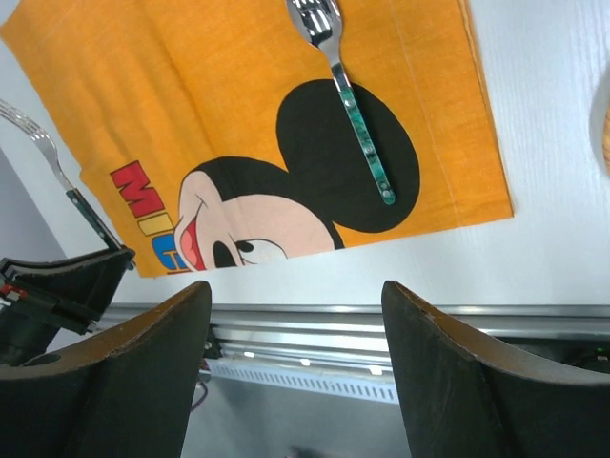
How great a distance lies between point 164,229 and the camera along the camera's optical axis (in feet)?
1.81

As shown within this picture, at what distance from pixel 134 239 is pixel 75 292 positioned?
0.676ft

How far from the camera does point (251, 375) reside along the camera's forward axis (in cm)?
62.2

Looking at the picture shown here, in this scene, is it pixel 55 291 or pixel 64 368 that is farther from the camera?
pixel 55 291

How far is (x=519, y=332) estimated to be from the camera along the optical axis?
363mm

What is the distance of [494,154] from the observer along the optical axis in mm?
305

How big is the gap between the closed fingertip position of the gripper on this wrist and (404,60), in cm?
23.8

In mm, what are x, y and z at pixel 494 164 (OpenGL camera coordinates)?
(157, 56, -308)

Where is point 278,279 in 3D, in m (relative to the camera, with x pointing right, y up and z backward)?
(-0.034, -0.062, -0.493)

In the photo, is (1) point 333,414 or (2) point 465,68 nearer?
(2) point 465,68

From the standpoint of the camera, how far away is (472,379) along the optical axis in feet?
0.23

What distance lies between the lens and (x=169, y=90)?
42.4 centimetres

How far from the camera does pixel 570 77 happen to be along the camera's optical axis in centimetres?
26.3

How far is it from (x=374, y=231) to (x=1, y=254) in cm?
73.0

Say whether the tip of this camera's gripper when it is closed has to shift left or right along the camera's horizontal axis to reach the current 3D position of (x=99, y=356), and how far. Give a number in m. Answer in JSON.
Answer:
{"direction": "left", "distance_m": 0.037}

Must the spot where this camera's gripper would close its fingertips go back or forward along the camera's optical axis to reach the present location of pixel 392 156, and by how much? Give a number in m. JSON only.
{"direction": "forward", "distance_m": 0.196}

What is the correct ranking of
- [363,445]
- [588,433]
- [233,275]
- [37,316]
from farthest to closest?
[363,445]
[233,275]
[37,316]
[588,433]

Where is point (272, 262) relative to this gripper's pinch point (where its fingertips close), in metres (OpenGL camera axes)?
(-0.038, -0.019, -0.334)

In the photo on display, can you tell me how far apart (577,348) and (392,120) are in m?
0.27

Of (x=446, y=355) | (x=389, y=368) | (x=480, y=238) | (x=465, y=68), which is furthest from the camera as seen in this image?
(x=389, y=368)

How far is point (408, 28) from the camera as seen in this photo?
0.29 m

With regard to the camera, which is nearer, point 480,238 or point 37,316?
point 480,238

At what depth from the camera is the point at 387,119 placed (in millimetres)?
332

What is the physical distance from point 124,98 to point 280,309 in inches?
13.46

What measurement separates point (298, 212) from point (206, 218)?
0.478 ft

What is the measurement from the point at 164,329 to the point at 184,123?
15.36 inches

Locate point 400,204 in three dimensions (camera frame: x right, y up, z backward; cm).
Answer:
(9.3, 2.7, -36.4)
